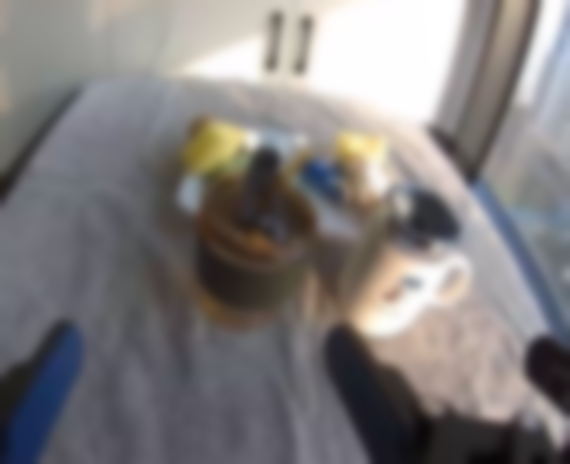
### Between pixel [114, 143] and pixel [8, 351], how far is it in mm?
~335 millimetres.

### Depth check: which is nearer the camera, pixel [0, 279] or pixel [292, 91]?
Pixel [0, 279].

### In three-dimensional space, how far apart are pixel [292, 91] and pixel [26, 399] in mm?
~810 millimetres.

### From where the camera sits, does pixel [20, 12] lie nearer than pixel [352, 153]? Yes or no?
No.

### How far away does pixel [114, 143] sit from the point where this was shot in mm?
~479 millimetres.

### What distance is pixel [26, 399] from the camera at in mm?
~63 millimetres.

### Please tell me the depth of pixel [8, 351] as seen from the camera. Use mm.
~236 millimetres.

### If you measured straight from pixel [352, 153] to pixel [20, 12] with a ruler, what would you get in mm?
~733 millimetres.

